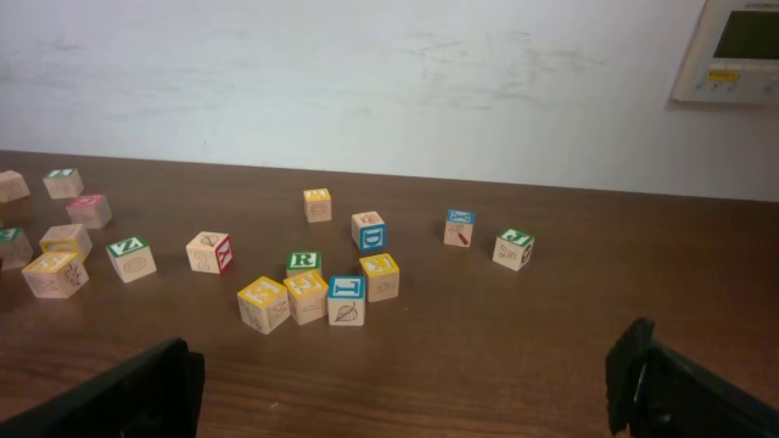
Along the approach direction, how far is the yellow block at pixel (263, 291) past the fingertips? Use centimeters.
20.4 centimetres
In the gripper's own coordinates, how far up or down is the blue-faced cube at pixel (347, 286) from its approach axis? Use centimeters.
Down 12.4 centimetres
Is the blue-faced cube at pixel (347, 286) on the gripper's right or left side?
Left
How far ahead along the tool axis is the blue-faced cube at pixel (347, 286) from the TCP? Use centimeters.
21.3 centimetres
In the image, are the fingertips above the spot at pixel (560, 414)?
Yes
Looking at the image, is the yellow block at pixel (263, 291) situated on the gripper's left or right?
Left
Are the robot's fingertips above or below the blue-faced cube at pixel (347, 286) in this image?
Below
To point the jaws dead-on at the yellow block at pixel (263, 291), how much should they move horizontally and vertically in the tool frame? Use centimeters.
Left 10.4 centimetres and down 12.3 centimetres
